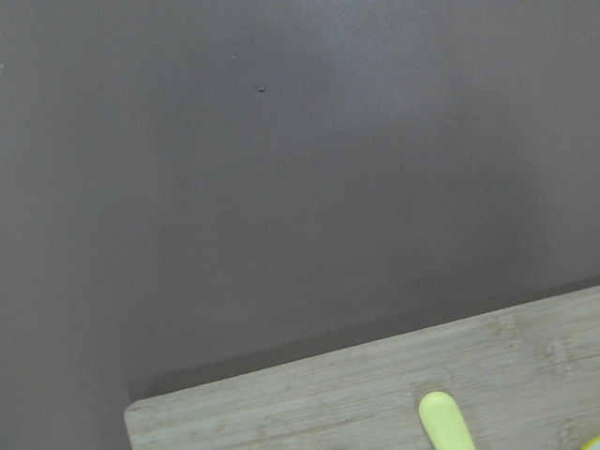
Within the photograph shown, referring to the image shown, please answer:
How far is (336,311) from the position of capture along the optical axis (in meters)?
0.281

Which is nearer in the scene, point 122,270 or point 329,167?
point 329,167

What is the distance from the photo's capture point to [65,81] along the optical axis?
12.52 inches

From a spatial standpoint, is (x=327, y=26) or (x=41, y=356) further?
(x=41, y=356)

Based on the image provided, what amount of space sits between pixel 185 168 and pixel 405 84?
0.158 meters

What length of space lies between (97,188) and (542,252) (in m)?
0.300

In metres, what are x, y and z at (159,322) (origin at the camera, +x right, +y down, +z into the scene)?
(-0.098, 0.068, 0.301)

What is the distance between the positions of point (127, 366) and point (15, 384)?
92 millimetres

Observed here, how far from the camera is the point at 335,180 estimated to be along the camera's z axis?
0.934 ft

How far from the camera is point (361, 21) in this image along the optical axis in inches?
11.25

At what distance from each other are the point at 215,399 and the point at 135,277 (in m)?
0.101

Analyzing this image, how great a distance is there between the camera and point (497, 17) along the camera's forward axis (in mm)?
272

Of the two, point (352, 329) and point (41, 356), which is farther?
point (41, 356)

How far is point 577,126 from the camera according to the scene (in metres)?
0.263

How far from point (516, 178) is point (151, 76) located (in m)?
0.254

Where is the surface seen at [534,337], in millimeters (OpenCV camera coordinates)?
(133, 65, 246)

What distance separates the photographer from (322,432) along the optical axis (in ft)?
0.857

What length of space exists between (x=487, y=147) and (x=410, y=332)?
12.6 centimetres

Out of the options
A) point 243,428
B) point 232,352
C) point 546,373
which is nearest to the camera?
point 546,373

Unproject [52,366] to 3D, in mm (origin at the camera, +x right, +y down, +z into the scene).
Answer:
(-180, 103, 313)

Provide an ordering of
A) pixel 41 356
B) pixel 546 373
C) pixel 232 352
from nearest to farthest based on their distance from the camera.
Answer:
pixel 546 373 → pixel 232 352 → pixel 41 356

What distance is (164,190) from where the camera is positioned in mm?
303

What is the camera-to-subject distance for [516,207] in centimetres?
26.7
